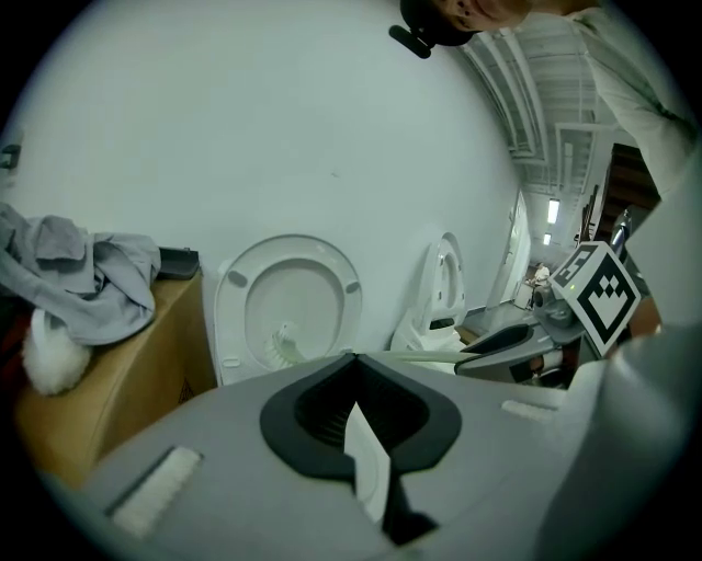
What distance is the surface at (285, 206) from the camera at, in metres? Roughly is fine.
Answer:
0.49 m.
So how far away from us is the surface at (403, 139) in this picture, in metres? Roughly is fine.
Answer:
0.60 m.
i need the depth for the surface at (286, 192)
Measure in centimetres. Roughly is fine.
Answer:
47 cm.
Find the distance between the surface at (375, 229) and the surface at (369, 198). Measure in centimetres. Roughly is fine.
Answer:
13 cm.
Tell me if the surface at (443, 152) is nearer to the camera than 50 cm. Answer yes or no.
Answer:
No.
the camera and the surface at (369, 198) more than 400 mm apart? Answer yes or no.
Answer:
Yes.
